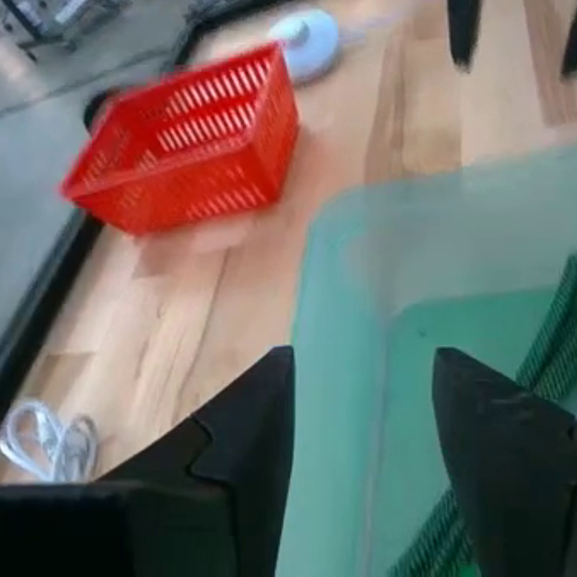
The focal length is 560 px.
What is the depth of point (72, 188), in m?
0.36
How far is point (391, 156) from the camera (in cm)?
33.3
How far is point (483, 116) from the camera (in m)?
0.32
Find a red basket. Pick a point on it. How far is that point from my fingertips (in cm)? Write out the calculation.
Where the fingertips would meet: at (366, 371), depth ≈ 11.0 cm
Red basket: at (183, 161), depth ≈ 32.4 cm
Ahead = object depth - fingertip depth = 32.4 - 11.0 = 21.4 cm
Right of the fingertips ≈ -8.8 cm
Down from the fingertips ≈ -8.6 cm
Straight-line distance = √(ahead² + right² + down²) = √(21.4² + (-8.8)² + (-8.6)²) = 24.7 cm
